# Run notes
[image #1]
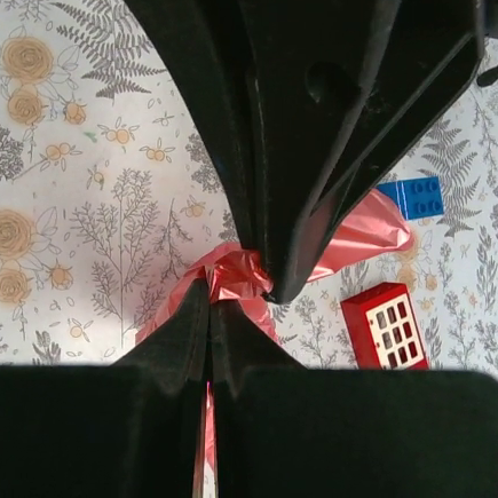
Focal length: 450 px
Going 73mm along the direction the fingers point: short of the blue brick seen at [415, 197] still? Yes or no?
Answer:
Yes
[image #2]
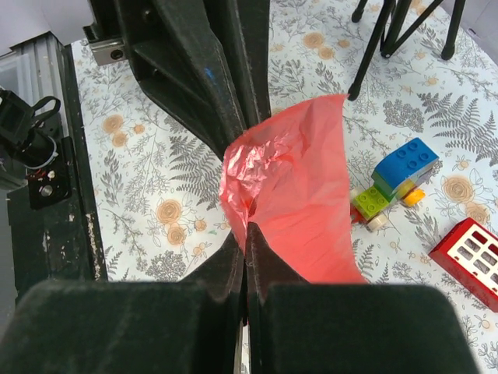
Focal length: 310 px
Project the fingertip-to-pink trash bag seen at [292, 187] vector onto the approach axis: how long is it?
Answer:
7mm
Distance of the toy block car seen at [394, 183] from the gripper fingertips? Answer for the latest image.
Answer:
242mm
